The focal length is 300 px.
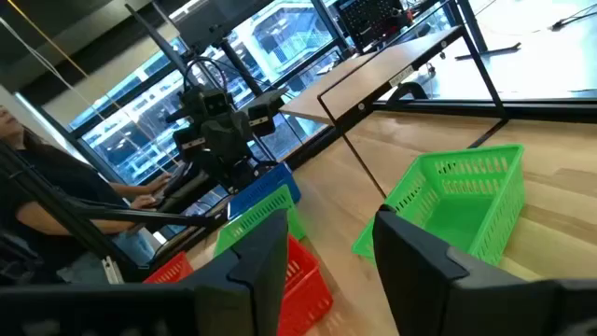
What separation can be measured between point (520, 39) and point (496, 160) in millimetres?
3369

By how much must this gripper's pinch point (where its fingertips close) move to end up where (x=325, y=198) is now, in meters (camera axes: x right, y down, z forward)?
(0.026, 0.035, 0.441)

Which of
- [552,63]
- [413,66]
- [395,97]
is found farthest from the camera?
[552,63]

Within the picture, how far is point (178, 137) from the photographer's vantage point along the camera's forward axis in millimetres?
550

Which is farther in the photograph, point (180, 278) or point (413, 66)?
point (180, 278)

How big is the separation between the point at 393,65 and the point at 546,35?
312.5 centimetres

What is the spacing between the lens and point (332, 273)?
1.222 ft

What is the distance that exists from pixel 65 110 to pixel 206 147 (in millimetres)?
3228

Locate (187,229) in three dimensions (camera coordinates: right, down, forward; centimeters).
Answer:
(-33.1, 17.0, 85.4)

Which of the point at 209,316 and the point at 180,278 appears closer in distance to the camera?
the point at 209,316

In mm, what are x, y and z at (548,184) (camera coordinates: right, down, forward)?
(238, 15, 293)

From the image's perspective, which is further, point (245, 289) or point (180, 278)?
point (180, 278)

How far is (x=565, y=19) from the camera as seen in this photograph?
101.52 inches

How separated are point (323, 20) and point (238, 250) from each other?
3517 millimetres

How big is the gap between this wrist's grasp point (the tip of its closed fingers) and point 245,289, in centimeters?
5.8

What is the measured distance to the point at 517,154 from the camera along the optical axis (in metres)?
0.27

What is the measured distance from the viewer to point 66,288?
0.113ft

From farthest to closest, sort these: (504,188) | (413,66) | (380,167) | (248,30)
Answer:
(248,30), (380,167), (413,66), (504,188)

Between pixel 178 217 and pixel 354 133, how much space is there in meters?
0.48

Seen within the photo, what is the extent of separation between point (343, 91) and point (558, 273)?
30.2cm

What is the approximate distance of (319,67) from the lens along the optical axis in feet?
10.97

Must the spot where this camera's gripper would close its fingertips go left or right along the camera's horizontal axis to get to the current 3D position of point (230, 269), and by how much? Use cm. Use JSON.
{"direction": "left", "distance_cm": 2.6}

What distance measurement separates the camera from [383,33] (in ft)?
8.36

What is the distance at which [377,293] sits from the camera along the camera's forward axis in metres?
0.31

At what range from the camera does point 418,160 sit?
359 millimetres

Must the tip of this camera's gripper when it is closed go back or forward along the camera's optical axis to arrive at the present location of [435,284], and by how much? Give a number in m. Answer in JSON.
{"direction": "back", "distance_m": 0.044}

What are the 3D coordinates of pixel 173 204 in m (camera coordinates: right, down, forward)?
(-0.491, 0.135, 1.132)
